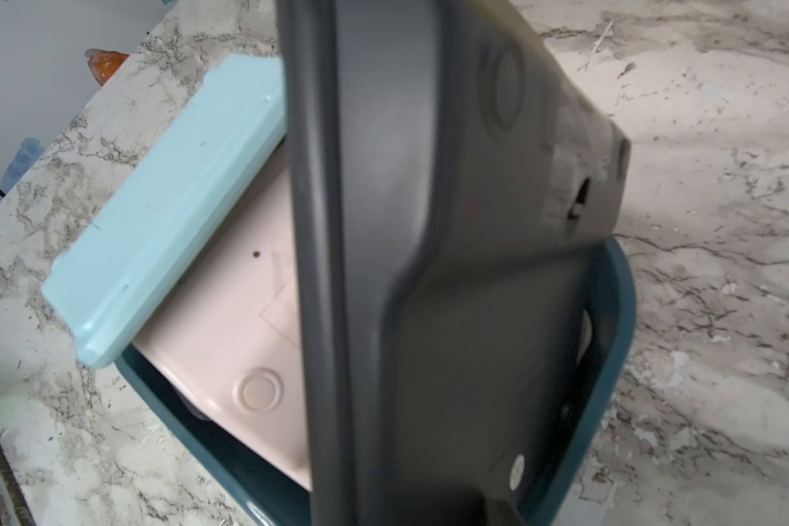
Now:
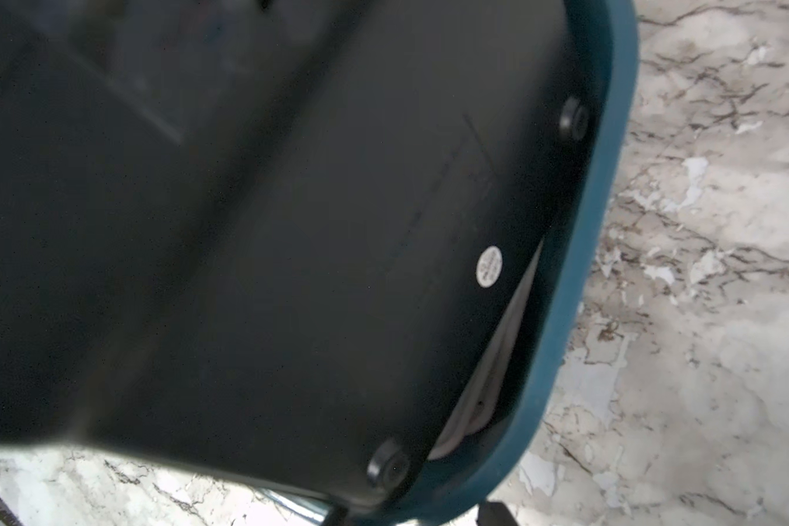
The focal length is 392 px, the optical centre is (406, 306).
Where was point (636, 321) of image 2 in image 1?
[624, 472]
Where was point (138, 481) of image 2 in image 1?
[166, 518]
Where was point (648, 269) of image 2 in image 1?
[637, 430]
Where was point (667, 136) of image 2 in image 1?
[659, 330]
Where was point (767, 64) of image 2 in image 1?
[736, 296]
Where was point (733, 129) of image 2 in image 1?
[709, 337]
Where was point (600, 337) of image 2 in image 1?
[594, 478]
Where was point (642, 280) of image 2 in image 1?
[632, 438]
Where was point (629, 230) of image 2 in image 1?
[625, 395]
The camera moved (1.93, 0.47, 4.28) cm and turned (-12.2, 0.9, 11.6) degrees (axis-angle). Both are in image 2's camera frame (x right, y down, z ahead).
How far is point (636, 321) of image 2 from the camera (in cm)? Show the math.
Match in image 1: (624, 472)
Lens distortion: small, but non-square pixels can throw off triangulation
Depth by eye ≈ 14.2 cm
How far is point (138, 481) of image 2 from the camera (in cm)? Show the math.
Match in image 1: (166, 518)
Lens distortion: small, but non-square pixels can throw off triangulation
Depth by eye ≈ 21.3 cm
